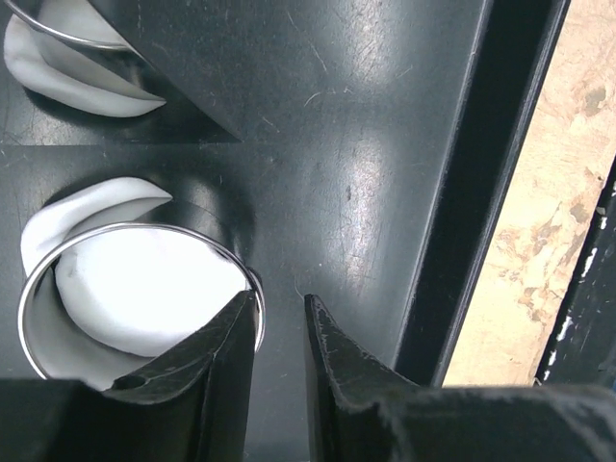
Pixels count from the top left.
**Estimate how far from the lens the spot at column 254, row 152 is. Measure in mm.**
163mm.

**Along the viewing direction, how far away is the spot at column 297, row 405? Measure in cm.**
22.5cm.

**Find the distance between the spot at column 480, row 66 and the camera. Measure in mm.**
166mm.

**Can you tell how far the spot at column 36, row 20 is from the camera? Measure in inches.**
5.0in.

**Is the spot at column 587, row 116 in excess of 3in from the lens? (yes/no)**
Yes.

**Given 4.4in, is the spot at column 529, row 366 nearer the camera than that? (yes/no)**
No.

